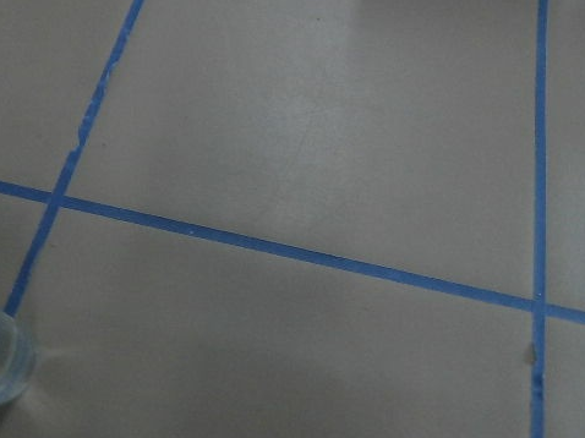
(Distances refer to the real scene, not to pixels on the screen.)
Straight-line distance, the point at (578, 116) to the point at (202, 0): 38 cm.
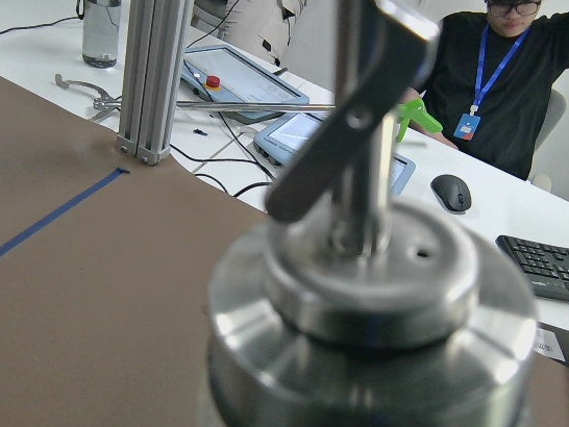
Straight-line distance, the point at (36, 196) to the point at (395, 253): 53 cm.
